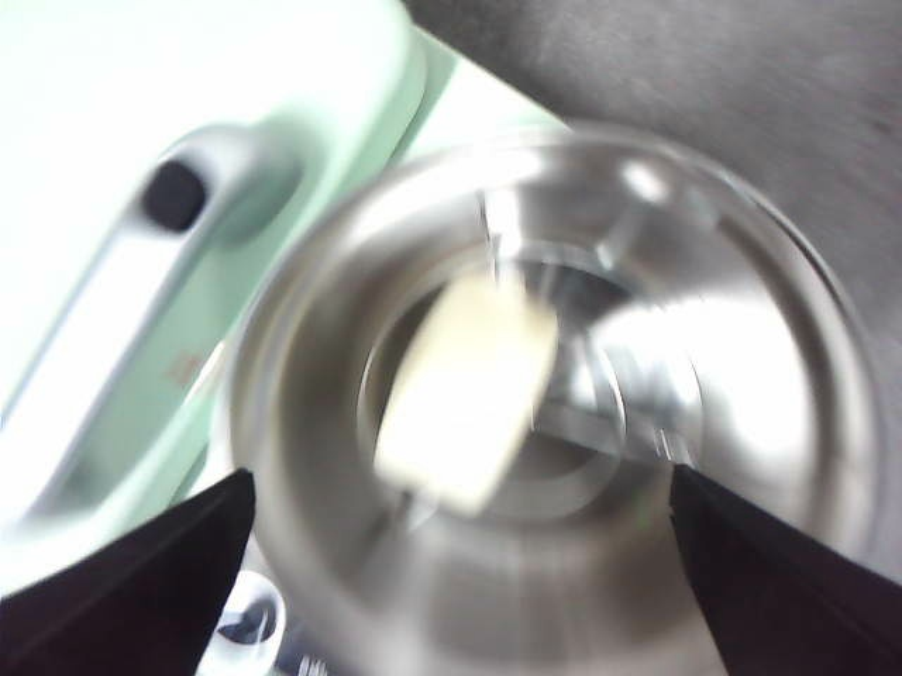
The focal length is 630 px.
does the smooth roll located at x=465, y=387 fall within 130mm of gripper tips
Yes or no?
yes
